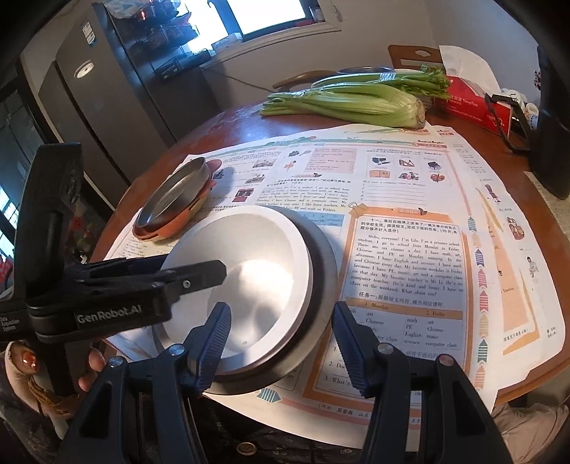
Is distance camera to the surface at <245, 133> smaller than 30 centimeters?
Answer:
no
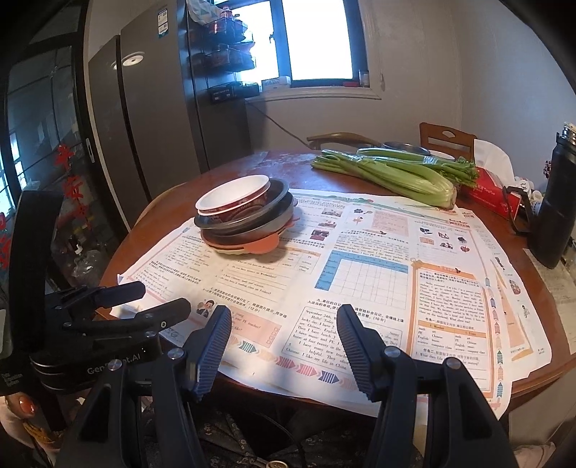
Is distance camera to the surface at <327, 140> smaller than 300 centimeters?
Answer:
yes
